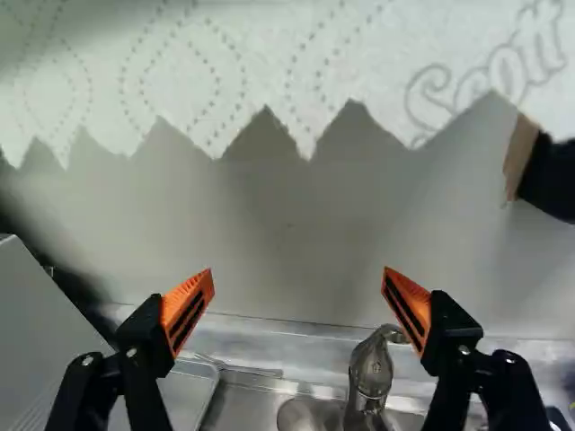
farther target (the surface at (245, 381), the metal faucet located at (370, 368)) - The surface at (245, 381)
farther target (the surface at (108, 272), the surface at (75, 172)) - The surface at (108, 272)
farther target (the surface at (535, 311), the surface at (481, 218)) - The surface at (535, 311)
line length the surface at (518, 138) to the metal faucet located at (370, 368) - 0.270 m
lens-to-surface at (518, 138) distance - 0.196 m
the surface at (464, 140) range from camera - 0.205 m
